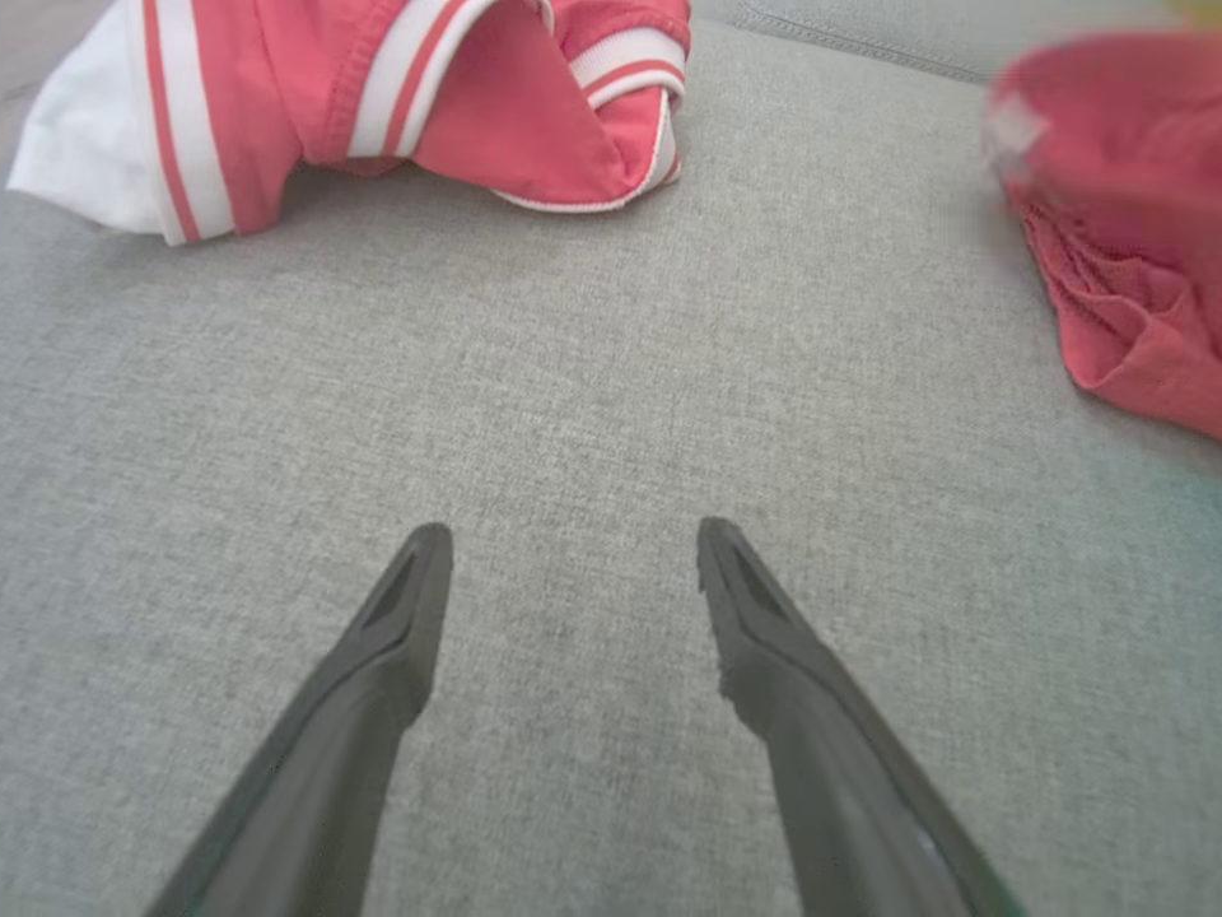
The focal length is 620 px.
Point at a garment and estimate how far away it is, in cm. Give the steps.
Pixel: (517, 93)
Edge pixels: (27, 122), (670, 122)
Span in pixels = 670 - 27 = 643 px
True span: about 16.6 cm
Distance from the camera = focal length * true span / span in pixels = 620 * 16.6 / 643 = 16.0 cm
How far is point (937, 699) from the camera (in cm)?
11.9
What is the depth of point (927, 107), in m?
0.267
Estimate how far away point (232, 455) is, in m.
0.132
